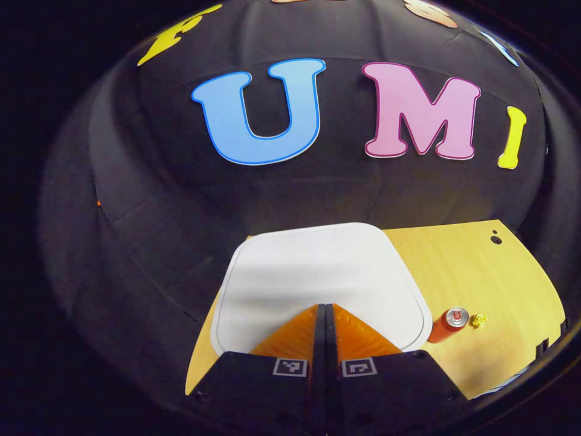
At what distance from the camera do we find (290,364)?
0.06 m

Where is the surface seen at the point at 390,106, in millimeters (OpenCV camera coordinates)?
(216, -302, 340)

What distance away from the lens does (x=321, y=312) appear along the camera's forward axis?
0.13 m

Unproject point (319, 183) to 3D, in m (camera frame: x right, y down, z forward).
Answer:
(0.080, -0.109, 0.527)

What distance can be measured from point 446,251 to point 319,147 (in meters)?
0.56

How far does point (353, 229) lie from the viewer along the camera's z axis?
0.25 meters

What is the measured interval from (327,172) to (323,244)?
31.8 cm

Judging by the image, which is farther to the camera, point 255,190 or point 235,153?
point 255,190

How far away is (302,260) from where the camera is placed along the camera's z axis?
8.73 inches

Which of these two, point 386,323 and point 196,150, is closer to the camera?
point 386,323

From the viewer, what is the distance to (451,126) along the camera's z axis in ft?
1.06

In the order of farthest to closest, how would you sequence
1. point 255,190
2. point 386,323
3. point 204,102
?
1. point 255,190
2. point 204,102
3. point 386,323

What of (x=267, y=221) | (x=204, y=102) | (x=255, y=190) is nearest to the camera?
(x=204, y=102)

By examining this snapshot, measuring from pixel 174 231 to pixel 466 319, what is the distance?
3.028ft

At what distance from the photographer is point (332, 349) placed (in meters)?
0.08

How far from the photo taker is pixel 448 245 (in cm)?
50.0

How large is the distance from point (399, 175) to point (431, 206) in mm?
200

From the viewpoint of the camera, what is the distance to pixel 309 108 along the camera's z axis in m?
0.38

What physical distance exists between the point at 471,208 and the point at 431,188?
0.831ft

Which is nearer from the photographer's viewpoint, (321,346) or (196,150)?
(321,346)

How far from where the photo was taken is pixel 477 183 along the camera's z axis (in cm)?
42.0

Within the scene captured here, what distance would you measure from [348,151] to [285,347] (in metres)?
0.47

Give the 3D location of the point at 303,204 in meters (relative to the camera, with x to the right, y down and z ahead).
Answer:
(0.039, -0.045, 0.591)
